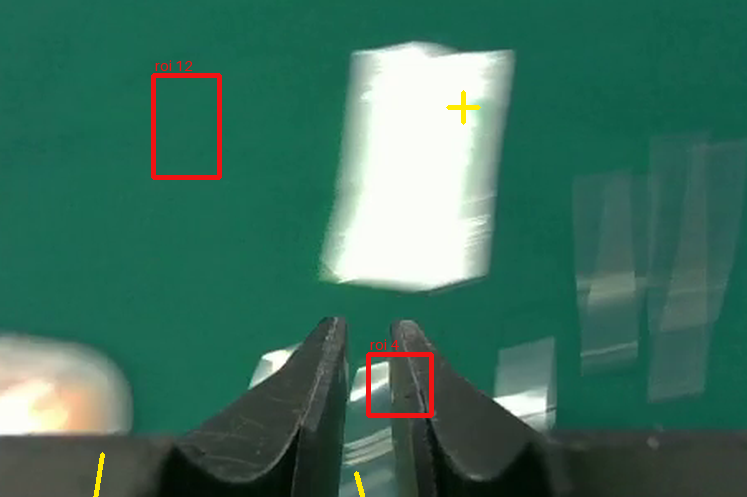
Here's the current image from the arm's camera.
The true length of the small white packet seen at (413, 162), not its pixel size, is 13.8 cm.
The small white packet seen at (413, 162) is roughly 8.4 cm across.
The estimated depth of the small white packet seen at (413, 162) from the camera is 34.8 cm.
